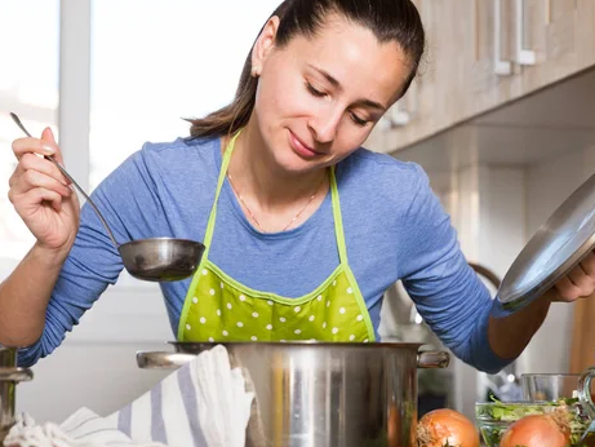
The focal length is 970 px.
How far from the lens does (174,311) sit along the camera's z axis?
1513 millimetres

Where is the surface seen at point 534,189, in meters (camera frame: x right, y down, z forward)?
(0.73, -0.10, 2.97)

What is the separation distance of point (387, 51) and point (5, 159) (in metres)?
1.91

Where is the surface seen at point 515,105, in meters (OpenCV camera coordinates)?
(0.50, -0.27, 2.22)

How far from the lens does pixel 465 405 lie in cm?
296

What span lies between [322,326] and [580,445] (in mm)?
505

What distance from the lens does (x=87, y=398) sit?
2936 millimetres

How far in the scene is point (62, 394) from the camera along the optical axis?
9.53ft

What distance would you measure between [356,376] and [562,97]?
1.40 metres

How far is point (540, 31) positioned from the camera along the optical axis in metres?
2.08

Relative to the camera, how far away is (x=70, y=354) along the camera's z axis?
9.56ft

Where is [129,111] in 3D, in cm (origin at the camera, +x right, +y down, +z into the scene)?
(-52, -35, 301)

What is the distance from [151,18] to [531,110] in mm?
1292

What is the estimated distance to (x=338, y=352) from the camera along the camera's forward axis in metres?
0.91

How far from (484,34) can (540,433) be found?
1.51 m

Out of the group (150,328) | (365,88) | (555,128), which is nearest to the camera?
(365,88)

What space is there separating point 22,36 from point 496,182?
4.98 feet

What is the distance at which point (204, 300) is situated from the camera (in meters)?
1.45

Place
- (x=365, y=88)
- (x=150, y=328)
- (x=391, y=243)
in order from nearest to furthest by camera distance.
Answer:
(x=365, y=88) < (x=391, y=243) < (x=150, y=328)

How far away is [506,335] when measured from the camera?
1.44m

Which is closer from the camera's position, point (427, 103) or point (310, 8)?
point (310, 8)

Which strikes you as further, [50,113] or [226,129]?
[50,113]

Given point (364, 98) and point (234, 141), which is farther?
point (234, 141)
